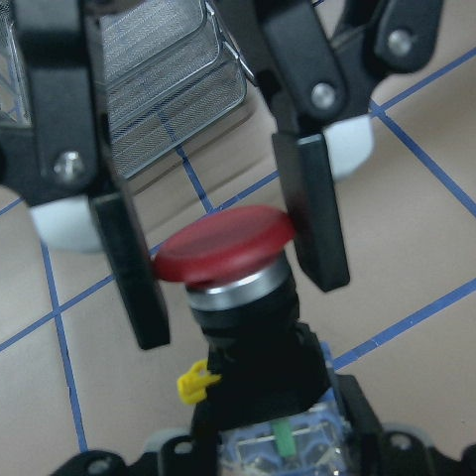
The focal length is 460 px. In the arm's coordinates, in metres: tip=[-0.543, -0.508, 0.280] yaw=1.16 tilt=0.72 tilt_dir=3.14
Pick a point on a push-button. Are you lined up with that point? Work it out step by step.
Push-button: at (223, 243)
Going straight down, the gripper lands at: (277, 404)
Error right in the image ≈ 0.009 m, ignoring height (the point only appears left of the landing spot because of the viewpoint)
Error up in the image ≈ 0.026 m
Image right, in the arm's axes = (cos(yaw), sin(yaw)) = (cos(1.16), sin(1.16)) = (0.399, 0.917)
Image up, in the arm's axes = (-sin(yaw), cos(yaw)) = (-0.917, 0.399)
Move = error right · image right + error up · image up = 0.009 · (0.399, 0.917) + 0.026 · (-0.917, 0.399) = (-0.020, 0.019) m
New position = tip + move = (-0.543, -0.508) + (-0.020, 0.019) = (-0.563, -0.489) m
Length of the move = √((-0.020)² + 0.019²) = 0.028 m
Lined up (within 0.02 m)? 0.028 ≥ 0.02, so no
